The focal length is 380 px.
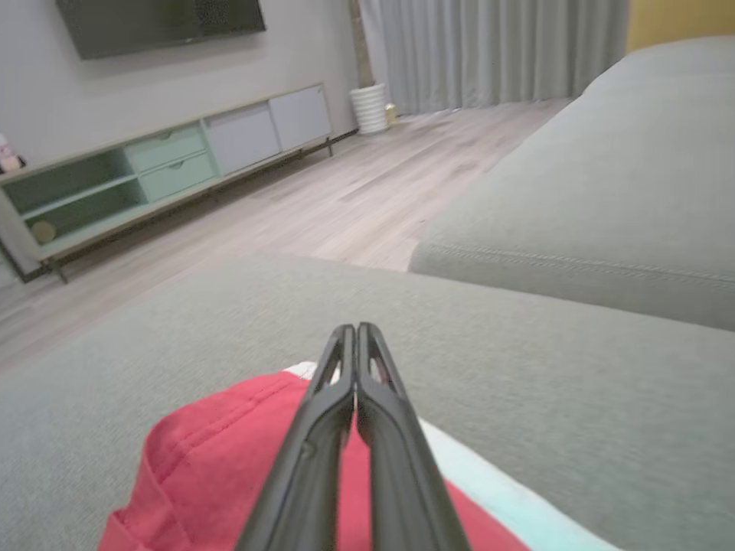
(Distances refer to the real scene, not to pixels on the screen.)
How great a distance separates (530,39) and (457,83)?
0.678m

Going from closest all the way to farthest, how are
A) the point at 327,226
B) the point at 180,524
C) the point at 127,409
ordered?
1. the point at 180,524
2. the point at 127,409
3. the point at 327,226

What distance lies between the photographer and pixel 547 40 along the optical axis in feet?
10.075

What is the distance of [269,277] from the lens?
440 millimetres

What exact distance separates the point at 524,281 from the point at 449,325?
196mm

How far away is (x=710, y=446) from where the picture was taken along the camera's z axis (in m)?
0.164

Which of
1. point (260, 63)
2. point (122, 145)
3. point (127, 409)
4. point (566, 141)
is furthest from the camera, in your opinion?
point (260, 63)

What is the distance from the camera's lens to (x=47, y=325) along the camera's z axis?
1.330 meters

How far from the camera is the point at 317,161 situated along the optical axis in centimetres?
288.6

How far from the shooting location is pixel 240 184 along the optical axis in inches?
108.04

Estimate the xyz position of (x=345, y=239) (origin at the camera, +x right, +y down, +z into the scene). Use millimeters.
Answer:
(-85, -139, 1469)

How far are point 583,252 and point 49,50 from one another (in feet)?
8.270

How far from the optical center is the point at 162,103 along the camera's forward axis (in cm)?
225.2

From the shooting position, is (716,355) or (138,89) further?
(138,89)

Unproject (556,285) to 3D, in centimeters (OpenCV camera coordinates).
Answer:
(20.6, 1.1, 42.0)

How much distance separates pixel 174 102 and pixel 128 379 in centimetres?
250.4

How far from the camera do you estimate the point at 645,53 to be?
1.734 metres

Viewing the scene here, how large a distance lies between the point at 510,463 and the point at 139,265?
189.5cm

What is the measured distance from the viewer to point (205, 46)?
7.910 feet

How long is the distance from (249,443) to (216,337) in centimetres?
20.7

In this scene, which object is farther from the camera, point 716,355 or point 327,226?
point 327,226

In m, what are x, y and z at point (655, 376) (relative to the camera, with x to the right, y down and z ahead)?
(0.161, 0.056, 0.209)

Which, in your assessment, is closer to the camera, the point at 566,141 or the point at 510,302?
the point at 510,302
